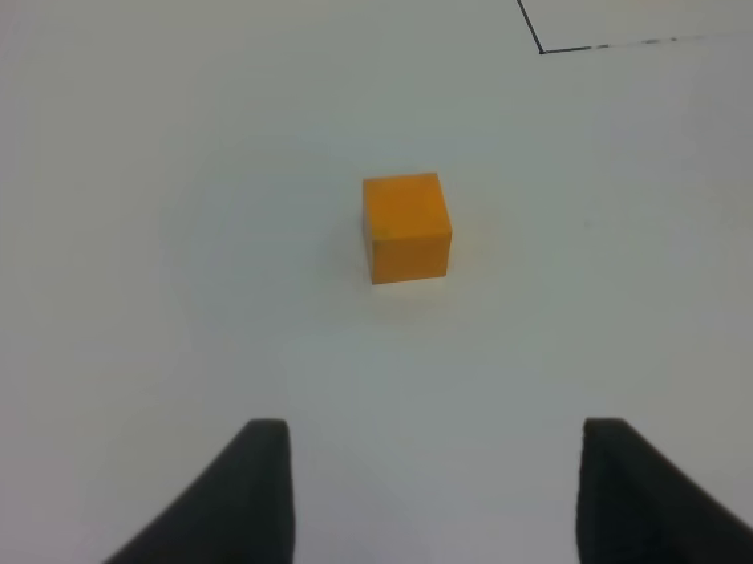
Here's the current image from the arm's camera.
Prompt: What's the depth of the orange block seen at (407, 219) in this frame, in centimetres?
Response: 40.3 centimetres.

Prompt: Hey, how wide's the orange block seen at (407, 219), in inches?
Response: 1.6 inches.

